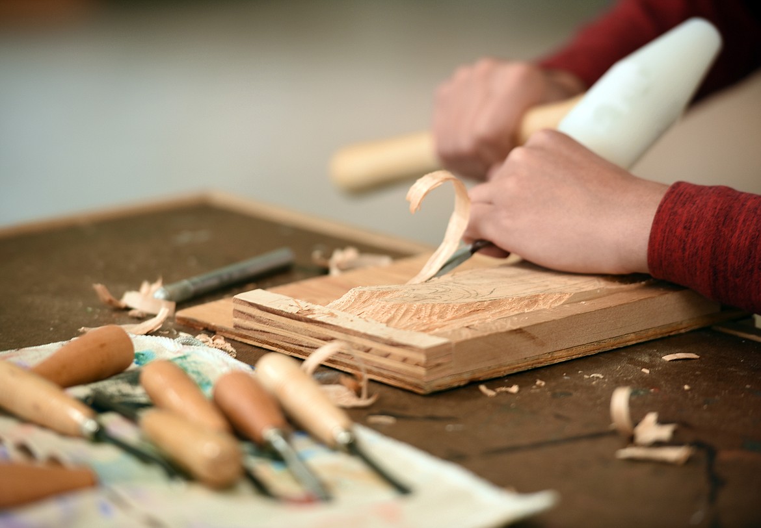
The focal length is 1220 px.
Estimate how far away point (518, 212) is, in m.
0.872
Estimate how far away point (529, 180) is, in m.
0.876
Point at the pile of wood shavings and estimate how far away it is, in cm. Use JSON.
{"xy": [644, 434], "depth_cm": 65.5}
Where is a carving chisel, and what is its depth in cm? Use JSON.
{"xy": [314, 408], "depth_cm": 63.3}
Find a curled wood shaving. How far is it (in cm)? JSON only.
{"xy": [453, 223], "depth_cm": 88.1}
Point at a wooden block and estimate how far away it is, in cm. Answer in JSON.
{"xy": [459, 319], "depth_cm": 75.1}
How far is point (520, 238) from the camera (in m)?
0.865
